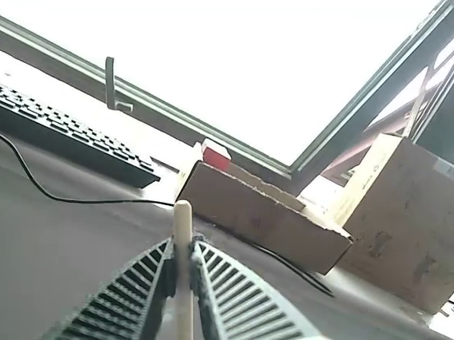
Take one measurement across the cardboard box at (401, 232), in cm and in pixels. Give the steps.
True span: about 18.0 cm
Opposite edges: (374, 283), (441, 159)
Apparent span = sqrt((441 - 374)^2 + (283 - 159)^2) = 141 px
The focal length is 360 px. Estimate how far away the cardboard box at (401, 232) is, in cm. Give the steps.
Distance from the camera = focal length * true span / apparent span = 360 * 18.0 / 141 = 46.0 cm
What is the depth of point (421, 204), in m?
0.46
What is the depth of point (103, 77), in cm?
67.4
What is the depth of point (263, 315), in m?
0.09
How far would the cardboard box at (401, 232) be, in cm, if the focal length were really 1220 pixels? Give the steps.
Distance from the camera = focal length * true span / apparent span = 1220 * 18.0 / 141 = 155.7 cm
